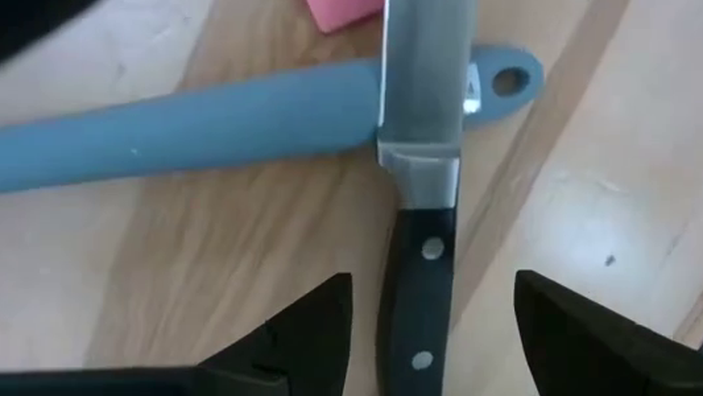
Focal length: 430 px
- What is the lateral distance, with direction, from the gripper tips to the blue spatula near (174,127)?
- 2.4 in left.
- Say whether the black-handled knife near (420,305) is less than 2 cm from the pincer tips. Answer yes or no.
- Yes.
